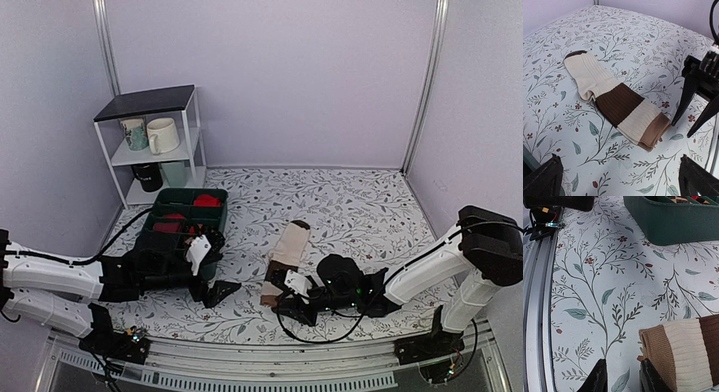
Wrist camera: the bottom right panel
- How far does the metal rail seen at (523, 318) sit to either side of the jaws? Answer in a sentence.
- It's 14.7 cm to the left.
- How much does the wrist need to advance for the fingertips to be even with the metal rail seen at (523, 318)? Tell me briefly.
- Close to 7.5 cm.
